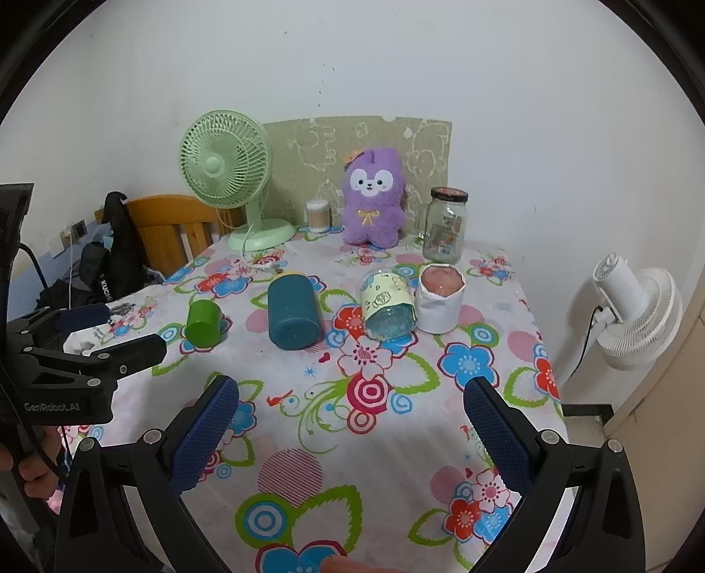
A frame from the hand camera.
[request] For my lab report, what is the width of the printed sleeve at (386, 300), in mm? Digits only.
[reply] 64
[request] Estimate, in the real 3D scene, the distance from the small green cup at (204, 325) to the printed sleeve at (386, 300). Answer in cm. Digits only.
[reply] 23.3
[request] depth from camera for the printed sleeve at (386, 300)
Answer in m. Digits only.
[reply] 0.315
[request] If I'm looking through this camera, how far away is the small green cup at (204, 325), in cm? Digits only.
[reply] 31.4
